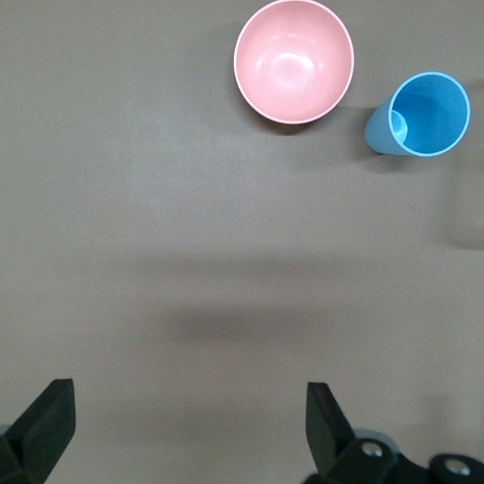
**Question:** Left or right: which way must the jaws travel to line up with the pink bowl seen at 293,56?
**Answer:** right

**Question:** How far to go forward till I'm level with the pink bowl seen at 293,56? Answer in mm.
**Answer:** 337

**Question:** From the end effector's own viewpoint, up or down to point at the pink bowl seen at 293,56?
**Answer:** up

